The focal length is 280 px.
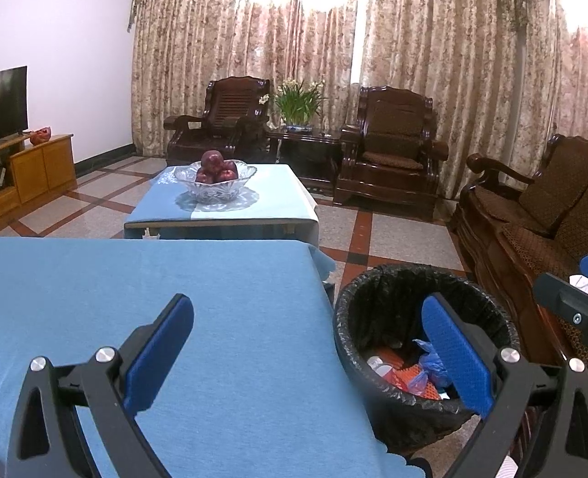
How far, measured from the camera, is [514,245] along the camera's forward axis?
96.3cm

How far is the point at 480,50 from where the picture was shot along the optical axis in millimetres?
1837

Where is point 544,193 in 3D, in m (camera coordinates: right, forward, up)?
(1.638, 1.268, 0.268)

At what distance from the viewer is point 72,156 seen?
217.6cm

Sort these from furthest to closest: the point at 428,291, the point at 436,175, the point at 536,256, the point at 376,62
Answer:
1. the point at 376,62
2. the point at 436,175
3. the point at 536,256
4. the point at 428,291

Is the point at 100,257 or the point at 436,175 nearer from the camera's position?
the point at 100,257

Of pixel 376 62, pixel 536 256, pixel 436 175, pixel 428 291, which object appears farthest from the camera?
pixel 376 62

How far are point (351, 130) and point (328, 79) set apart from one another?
2.744 feet

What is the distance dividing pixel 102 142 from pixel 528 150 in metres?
4.906

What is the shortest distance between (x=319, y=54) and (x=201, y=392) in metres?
2.884

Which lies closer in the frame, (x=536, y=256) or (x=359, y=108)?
(x=536, y=256)

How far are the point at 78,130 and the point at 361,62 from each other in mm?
3314

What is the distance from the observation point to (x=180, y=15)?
2435mm

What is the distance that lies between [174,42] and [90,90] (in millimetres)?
1225

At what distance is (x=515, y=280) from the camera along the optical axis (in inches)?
34.09

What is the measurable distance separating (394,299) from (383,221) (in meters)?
1.502

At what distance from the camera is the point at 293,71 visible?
247.6cm

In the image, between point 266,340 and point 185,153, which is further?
point 185,153

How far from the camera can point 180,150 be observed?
2327 millimetres

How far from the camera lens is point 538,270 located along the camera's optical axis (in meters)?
0.785

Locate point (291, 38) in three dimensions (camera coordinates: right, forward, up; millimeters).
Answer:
(-51, 2319, 2024)

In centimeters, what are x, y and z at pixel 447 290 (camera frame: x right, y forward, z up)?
(31.9, 51.7, -11.2)

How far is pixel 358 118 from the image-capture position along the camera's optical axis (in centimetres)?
239.7
